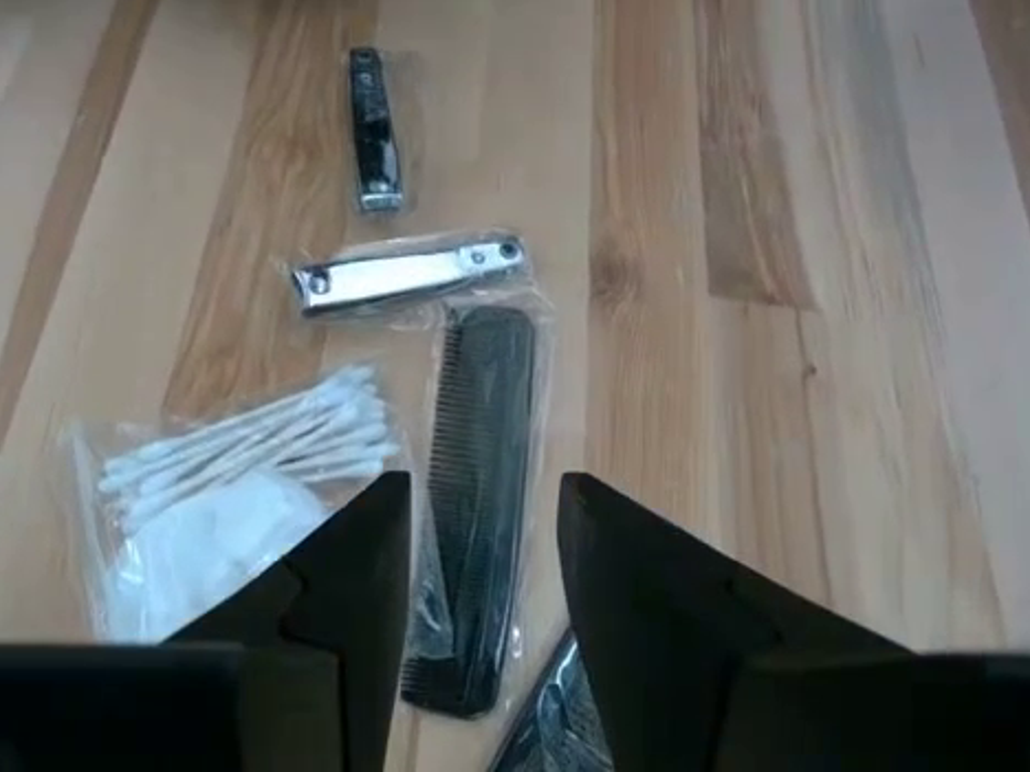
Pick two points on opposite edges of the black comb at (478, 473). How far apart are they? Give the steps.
Actual span ≈ 12.6 cm
Endpoints: (449, 713), (499, 309)
Span in pixels = sqrt((499 - 449)^2 + (713 - 309)^2) = 407 px
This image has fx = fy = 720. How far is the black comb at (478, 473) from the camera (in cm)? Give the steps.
Distance = focal length * actual span / span in pixels = 720 * 12.6 / 407 = 22.3 cm
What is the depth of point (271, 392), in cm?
22.7
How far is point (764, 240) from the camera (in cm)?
26.5
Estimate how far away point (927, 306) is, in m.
0.26
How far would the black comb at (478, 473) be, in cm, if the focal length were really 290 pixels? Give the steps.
Distance = focal length * actual span / span in pixels = 290 * 12.6 / 407 = 9.0 cm
